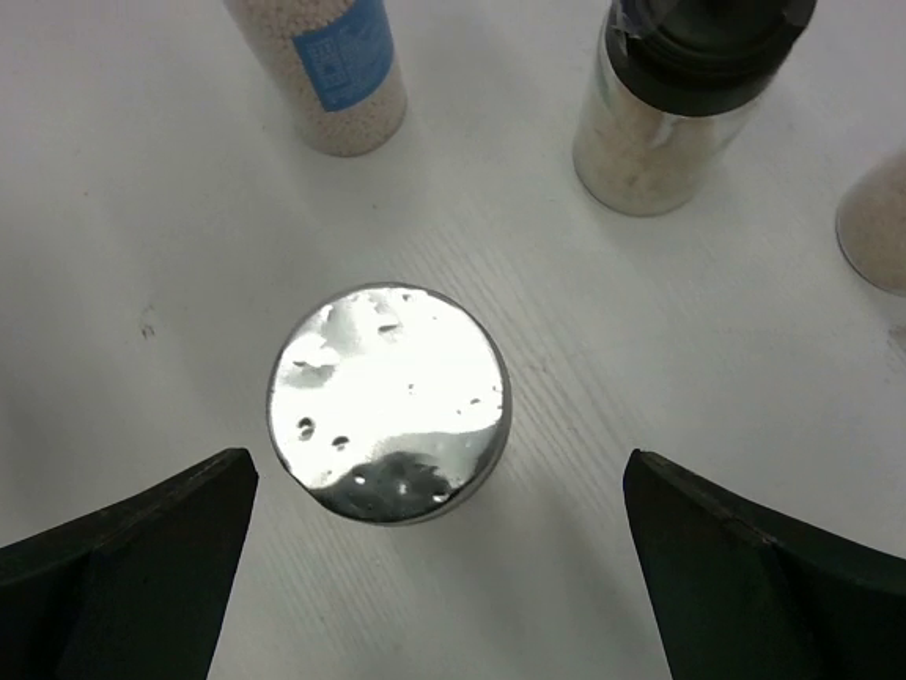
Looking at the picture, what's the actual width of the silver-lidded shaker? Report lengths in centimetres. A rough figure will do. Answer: 6
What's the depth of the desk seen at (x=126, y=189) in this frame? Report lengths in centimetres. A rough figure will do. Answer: 32
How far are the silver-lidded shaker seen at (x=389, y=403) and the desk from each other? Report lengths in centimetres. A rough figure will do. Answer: 25
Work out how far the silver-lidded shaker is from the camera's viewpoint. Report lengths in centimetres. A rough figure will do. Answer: 14
